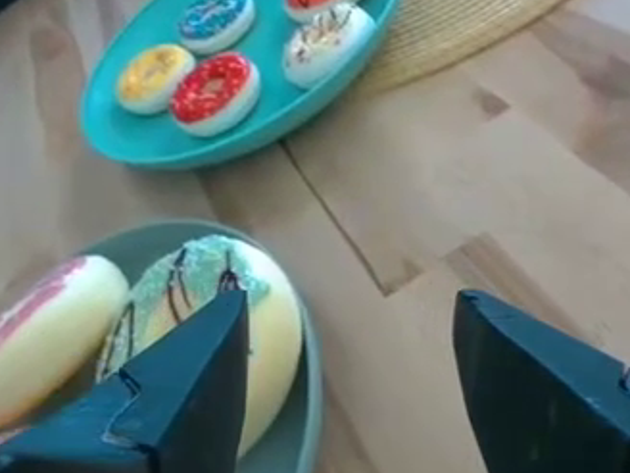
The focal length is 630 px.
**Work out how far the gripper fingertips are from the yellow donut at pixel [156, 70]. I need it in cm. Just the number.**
28.9

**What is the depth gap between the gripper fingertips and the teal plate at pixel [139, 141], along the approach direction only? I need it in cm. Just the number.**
25.0

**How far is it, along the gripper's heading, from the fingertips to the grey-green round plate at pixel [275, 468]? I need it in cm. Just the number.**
6.5

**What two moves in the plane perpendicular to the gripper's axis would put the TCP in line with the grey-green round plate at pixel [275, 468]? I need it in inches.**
0.8 to the left, 3.5 down

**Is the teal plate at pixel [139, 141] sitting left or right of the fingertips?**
left

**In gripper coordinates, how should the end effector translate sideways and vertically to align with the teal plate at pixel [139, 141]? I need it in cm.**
10.4 to the left, 2.6 down

